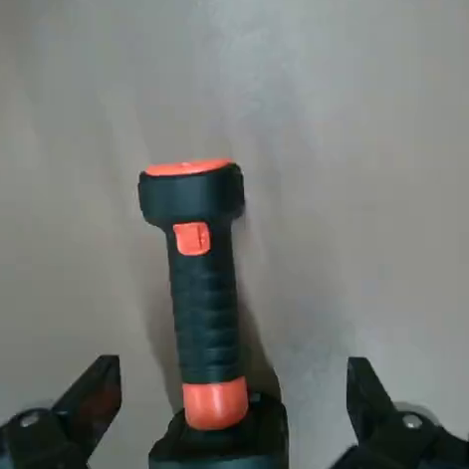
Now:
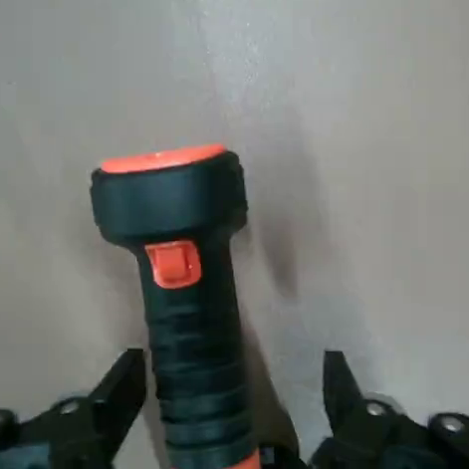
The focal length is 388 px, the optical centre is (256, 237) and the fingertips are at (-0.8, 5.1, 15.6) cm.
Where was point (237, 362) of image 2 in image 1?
[233, 313]
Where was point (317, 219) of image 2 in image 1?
[303, 213]
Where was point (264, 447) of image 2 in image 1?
[253, 392]
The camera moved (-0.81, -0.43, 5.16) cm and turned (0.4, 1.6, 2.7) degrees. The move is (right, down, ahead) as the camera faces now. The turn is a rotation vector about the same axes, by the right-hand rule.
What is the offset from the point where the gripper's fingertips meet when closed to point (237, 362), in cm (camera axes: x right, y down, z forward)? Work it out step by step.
Match in image 1: (233, 313)
Lens distortion: small
Corrected for the turn = (233, 313) rotated by (-0.4, -1.6, -2.7) degrees = (226, 317)
Disparity in y = 317 - 362 = -45 px
Pixels from centre = 317 - 237 = 80 px
Depth = (focal length * move down - pixels from centre * move ahead) / disparity = (388 * (-0.43) - 80 * 5.16) / (-45) = (-166.84 - 412.8) / (-45) = -579.64 / (-45) = 12.9 cm
Right of the camera = (x - centre x) * depth / focal length = (237 - 256) * 12.9 / 388 = -0.6 cm
Down from the camera = (y - centre y) * depth / focal length = (362 - 237) * 12.9 / 388 = 4.2 cm
From the fingertips = (right, down, depth) - fingertips = (-0.6, 4.2, 12.9) - (-0.8, 5.1, 15.6) = (0.2, -0.9, -2.7) cm
Would closing now pinch that exact spot? maybe
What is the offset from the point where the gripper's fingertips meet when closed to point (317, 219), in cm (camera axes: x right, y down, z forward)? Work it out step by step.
Match in image 1: (303, 213)
Lens distortion: small
Corrected for the turn = (303, 213) rotated by (-0.4, -1.6, -2.7) degrees = (291, 214)
Disparity in x = 291 - 317 = -26 px
Pixels from centre = 291 - 256 = 35 px
Depth = (focal length * move right - pixels from centre * move ahead) / disparity = (388 * (-0.81) - 35 * 5.16) / (-26) = (-314.28 - 180.6) / (-26) = -494.88 / (-26) = 19.0 cm
Right of the camera = (x - centre x) * depth / focal length = (317 - 256) * 19.0 / 388 = 3.0 cm
Down from the camera = (y - centre y) * depth / focal length = (219 - 237) * 19.0 / 388 = -0.9 cm
From the fingertips = (right, down, depth) - fingertips = (3.0, -0.9, 19.0) - (-0.8, 5.1, 15.6) = (3.8, -6.0, 3.4) cm
Would closing now pinch that exact spot? no
